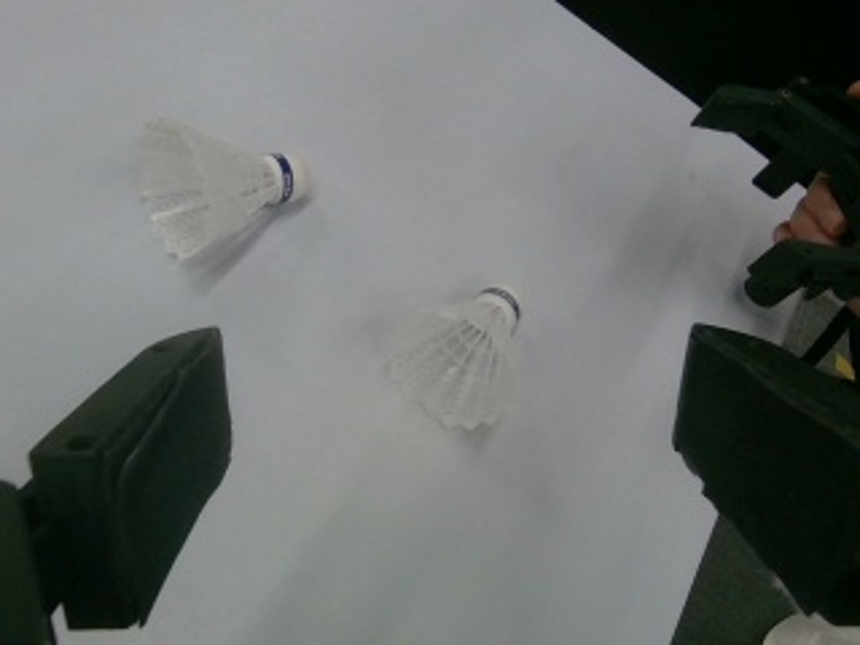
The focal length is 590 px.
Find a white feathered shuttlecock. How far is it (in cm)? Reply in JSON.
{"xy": [210, 181], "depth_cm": 25.2}
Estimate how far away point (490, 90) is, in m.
0.415
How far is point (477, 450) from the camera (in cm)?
28.7
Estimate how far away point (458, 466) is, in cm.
28.1
